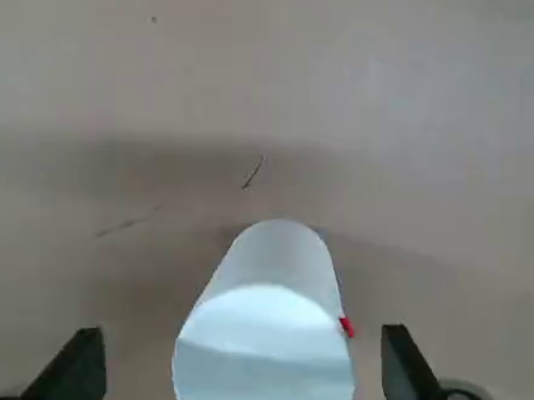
Q1. In the image from the wrist camera, what shift lines the gripper up on the white cylindrical lid located at (269, 356), in centimeters? Positive means right and down.
A1. +0.8, +0.2

